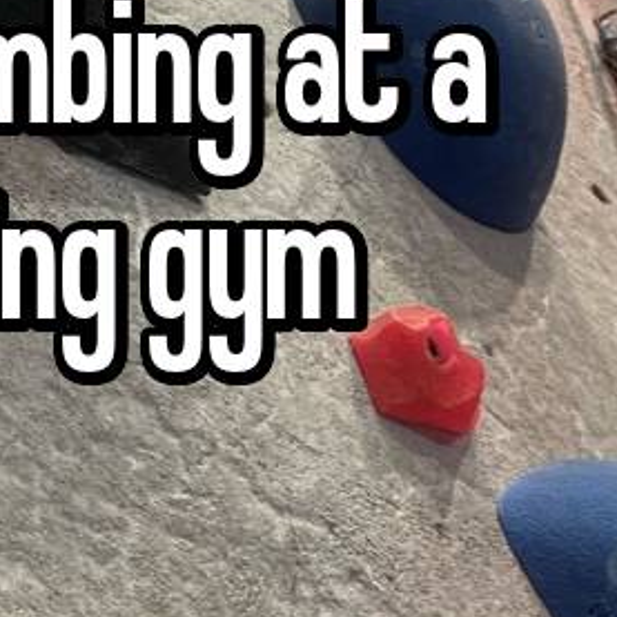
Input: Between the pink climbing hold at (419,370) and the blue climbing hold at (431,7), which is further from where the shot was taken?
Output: blue climbing hold
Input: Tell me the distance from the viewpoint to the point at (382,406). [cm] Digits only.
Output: 144
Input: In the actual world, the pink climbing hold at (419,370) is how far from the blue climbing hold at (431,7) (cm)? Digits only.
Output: 33
